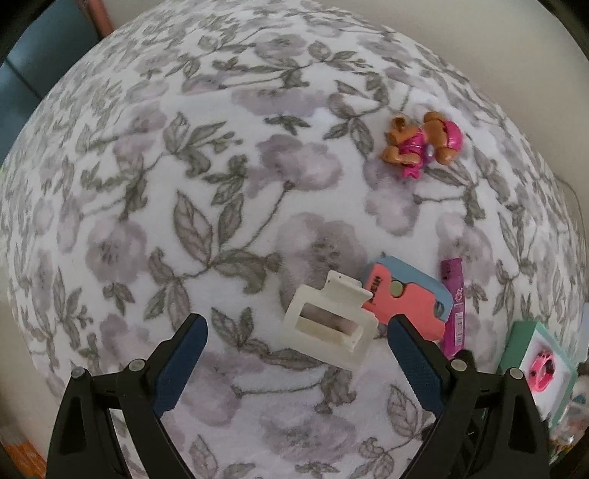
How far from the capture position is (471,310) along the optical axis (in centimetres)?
15.1

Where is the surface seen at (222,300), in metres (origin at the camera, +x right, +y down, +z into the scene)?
(-0.048, 0.040, 0.147)

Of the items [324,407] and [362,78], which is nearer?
[324,407]

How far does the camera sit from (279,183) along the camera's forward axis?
0.166 metres

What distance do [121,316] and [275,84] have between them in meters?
0.244

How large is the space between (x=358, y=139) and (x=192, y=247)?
0.155m

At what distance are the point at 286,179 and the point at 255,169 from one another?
2.4cm

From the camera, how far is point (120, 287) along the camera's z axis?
0.144 meters

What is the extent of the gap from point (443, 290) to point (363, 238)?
69 millimetres

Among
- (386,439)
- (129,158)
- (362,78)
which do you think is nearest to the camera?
(386,439)

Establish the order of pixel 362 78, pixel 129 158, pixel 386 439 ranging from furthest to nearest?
pixel 362 78, pixel 129 158, pixel 386 439

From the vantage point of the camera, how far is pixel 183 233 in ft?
0.510

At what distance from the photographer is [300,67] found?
19.9cm

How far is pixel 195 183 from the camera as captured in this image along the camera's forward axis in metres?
0.164

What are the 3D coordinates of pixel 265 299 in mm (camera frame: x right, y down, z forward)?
(-19, 39, 149)

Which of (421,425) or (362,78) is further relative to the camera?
(362,78)

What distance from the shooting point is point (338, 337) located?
122 mm

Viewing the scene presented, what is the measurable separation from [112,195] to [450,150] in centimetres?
29.2

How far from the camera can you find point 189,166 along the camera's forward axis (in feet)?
0.547

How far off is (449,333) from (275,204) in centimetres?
16.3

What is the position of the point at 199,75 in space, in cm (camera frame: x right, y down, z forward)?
(-10.3, -18.0, 19.5)

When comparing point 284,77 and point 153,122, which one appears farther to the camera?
point 284,77

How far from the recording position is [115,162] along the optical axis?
16.7 centimetres
